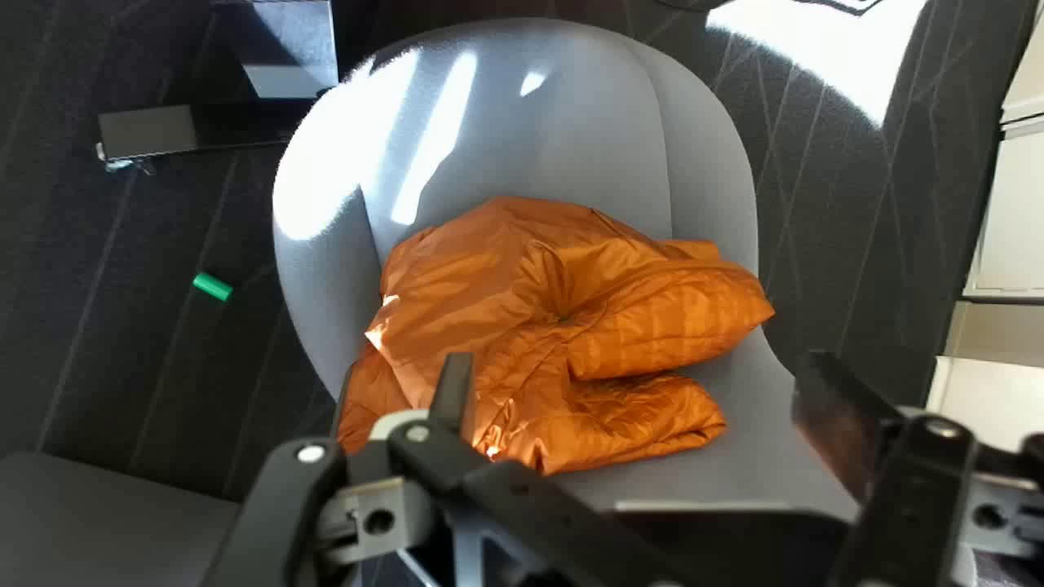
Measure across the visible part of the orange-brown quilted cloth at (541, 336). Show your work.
True size ≈ 41.7 cm
Edges: (375, 317), (716, 356)
Size in pixels = sqrt((716 - 375)^2 + (356 - 317)^2) = 343 px
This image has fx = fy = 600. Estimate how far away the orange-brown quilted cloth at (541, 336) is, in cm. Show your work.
Distance = focal length * true size / size in pixels = 600 * 41.7 / 343 = 72.9 cm
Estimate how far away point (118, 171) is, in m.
1.08
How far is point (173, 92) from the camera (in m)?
1.10
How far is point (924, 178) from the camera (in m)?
1.79
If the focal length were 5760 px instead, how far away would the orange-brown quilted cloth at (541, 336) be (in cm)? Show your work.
Distance = focal length * true size / size in pixels = 5760 * 41.7 / 343 = 700.3 cm
